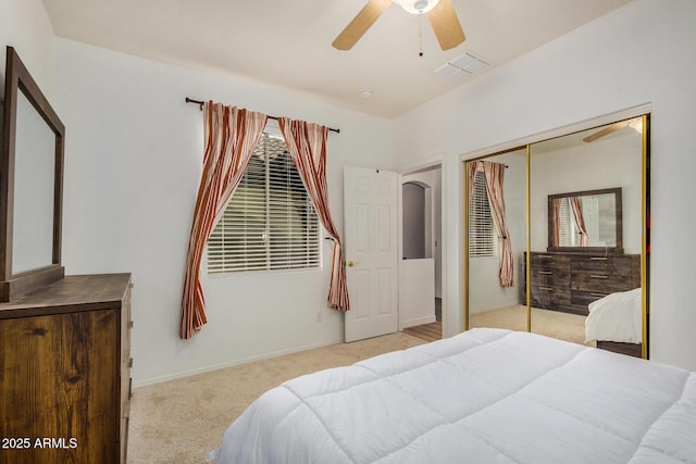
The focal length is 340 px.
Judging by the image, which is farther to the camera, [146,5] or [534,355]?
[146,5]

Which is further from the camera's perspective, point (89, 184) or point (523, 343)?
point (89, 184)

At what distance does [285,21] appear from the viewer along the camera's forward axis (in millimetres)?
2455

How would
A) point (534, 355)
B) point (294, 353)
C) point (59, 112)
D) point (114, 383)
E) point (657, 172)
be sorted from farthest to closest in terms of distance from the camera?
point (294, 353) → point (59, 112) → point (657, 172) → point (534, 355) → point (114, 383)

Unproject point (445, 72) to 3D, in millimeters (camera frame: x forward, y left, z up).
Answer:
(2988, -868, 1425)

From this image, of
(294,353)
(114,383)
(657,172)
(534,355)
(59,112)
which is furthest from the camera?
(294,353)

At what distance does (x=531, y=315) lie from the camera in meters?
3.04

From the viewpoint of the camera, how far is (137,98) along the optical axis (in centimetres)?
292

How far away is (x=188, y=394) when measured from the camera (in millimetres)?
2676

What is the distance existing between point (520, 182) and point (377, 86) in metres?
1.73

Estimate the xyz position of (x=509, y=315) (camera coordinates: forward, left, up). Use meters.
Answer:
(3.25, -1.57, -0.81)

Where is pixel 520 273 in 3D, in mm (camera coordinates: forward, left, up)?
(3158, -1624, -389)

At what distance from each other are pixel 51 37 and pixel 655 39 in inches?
169

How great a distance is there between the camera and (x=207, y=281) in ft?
10.5

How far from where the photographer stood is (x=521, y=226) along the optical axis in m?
3.15

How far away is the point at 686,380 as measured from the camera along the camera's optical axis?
141cm

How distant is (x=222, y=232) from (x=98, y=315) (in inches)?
78.6

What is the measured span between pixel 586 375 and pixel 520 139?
2249 millimetres

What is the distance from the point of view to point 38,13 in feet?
7.16

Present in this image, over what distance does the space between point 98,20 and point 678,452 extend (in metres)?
3.79

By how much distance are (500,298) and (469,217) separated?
87 centimetres

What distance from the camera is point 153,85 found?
300 centimetres

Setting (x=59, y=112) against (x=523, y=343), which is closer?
(x=523, y=343)
